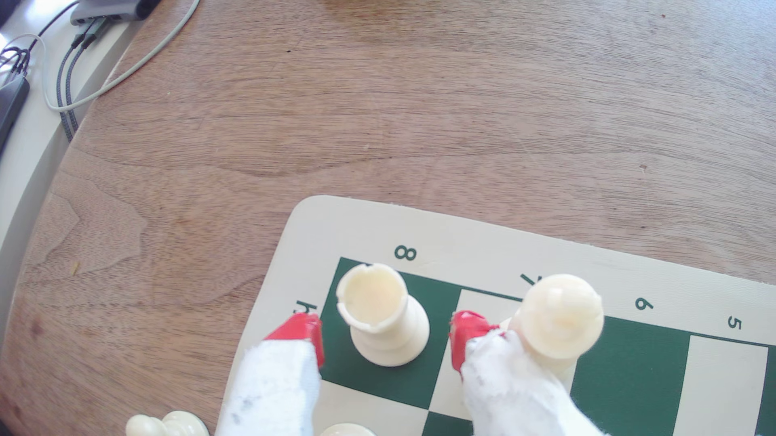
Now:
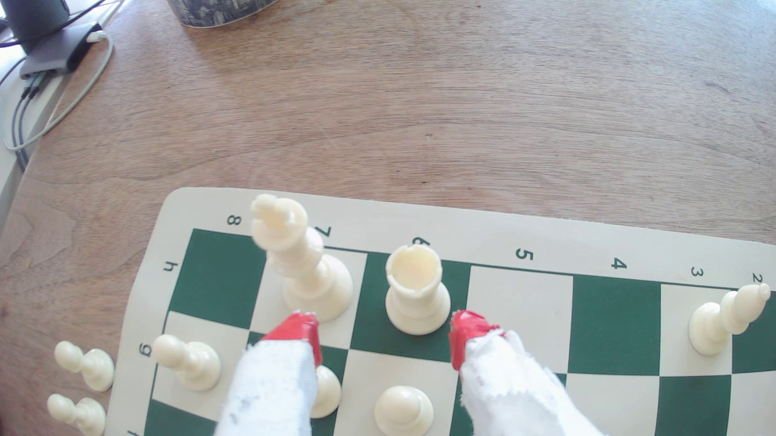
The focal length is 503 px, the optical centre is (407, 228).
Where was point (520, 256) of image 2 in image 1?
[731, 324]
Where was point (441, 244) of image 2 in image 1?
[664, 308]
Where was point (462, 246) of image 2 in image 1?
[681, 312]
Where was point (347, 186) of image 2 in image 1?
[558, 222]
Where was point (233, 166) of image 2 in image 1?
[397, 174]
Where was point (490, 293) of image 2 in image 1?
[703, 366]
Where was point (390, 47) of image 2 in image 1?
[583, 46]
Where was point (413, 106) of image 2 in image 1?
[622, 127]
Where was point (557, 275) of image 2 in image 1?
[758, 346]
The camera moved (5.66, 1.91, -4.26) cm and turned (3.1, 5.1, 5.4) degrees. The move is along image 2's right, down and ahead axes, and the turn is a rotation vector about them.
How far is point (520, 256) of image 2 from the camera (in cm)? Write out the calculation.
Same point in image 1: (731, 324)
Lens distortion: too large to triangulate
Depth by eye ≈ 17.6 cm
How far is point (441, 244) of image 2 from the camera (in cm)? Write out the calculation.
Same point in image 1: (664, 308)
Lens distortion: too large to triangulate
Depth by eye ≈ 18.0 cm
